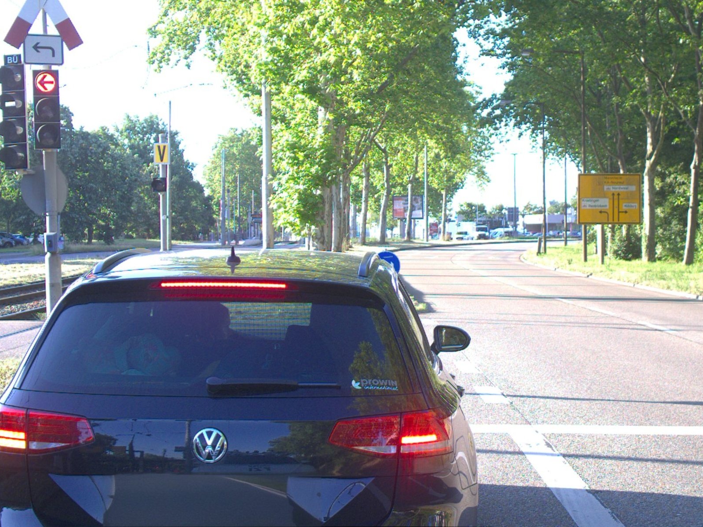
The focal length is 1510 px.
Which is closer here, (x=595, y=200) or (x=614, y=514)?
(x=614, y=514)

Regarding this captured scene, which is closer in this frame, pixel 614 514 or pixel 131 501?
pixel 131 501

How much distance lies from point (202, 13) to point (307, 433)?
2381 inches

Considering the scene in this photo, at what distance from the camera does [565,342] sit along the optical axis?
22034 mm

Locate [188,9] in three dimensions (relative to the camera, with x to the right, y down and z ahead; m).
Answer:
(-5.72, -8.86, 52.74)

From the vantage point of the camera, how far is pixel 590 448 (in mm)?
10946

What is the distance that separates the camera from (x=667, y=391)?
49.8 ft

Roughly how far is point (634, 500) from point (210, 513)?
470cm

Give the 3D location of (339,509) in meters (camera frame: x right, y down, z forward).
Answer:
(-0.04, 0.78, 4.81)

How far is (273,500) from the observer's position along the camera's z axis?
475cm

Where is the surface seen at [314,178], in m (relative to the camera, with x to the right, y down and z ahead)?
(-1.01, -2.29, 41.00)

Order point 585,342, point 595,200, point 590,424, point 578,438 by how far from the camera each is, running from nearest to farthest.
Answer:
point 578,438 → point 590,424 → point 585,342 → point 595,200

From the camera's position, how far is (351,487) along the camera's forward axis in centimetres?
483

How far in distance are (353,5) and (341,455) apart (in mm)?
30604

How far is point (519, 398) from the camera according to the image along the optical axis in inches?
561

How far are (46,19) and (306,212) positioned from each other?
993 inches

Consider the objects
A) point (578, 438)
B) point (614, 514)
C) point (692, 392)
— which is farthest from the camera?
point (692, 392)

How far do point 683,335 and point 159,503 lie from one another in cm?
2050

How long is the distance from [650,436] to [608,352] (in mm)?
8697

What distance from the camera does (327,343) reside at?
16.0 ft

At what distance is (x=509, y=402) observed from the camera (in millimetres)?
13845

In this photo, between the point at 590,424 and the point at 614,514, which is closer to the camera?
the point at 614,514

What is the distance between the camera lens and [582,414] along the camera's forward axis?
13169 mm
